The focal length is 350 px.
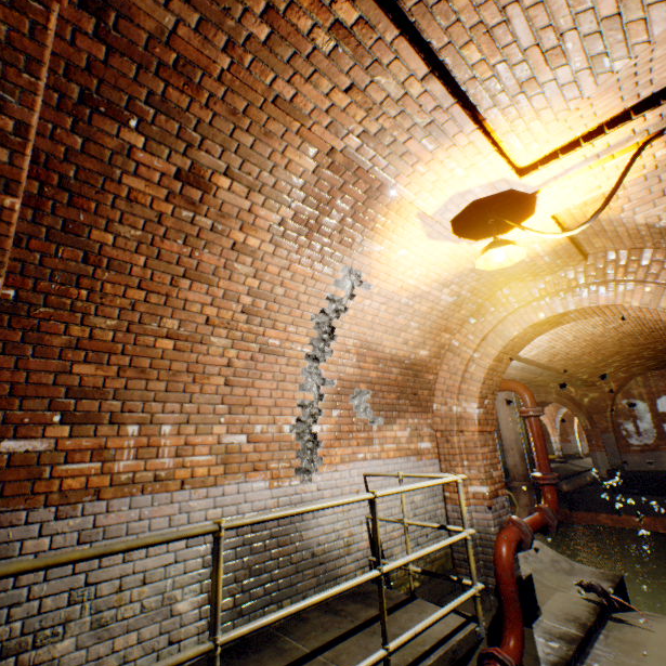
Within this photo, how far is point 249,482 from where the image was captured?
11.3ft

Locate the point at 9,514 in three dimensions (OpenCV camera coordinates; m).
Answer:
(-2.13, 1.20, 2.24)

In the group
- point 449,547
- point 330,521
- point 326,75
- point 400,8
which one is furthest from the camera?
point 449,547

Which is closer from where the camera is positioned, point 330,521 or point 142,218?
point 142,218

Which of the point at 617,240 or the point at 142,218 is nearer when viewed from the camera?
the point at 142,218

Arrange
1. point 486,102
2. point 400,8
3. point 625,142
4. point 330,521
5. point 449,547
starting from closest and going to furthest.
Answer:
point 400,8 < point 486,102 < point 625,142 < point 330,521 < point 449,547

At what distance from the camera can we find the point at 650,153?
9.50 ft

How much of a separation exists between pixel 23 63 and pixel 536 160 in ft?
11.7

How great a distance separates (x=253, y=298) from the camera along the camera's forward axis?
345 centimetres

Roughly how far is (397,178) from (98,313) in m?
2.68

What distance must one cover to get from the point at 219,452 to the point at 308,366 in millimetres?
1357

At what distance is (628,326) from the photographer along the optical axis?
8.59 m

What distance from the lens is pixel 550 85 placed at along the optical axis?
7.40 ft

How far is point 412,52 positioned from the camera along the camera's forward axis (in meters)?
2.03

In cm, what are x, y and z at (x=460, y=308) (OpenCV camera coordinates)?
(200, -39, 548)

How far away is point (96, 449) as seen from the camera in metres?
2.64

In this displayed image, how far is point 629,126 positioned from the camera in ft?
8.62

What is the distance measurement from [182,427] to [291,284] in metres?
1.73

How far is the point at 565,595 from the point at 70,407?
7.27 metres

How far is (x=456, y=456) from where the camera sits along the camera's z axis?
5551 mm

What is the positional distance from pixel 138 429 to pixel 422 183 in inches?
127

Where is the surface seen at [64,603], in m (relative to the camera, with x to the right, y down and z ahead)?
(-1.83, 1.84, 2.33)

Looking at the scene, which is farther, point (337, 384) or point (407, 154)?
point (337, 384)
